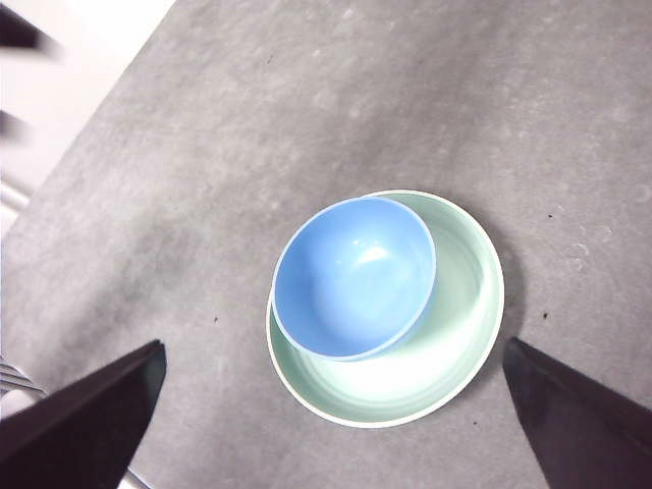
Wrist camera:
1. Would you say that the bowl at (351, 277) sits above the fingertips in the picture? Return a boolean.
True
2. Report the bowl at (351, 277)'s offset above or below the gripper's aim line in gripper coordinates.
105 mm down
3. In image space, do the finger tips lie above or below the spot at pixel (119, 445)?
Above
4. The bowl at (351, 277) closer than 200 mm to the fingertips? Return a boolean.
False
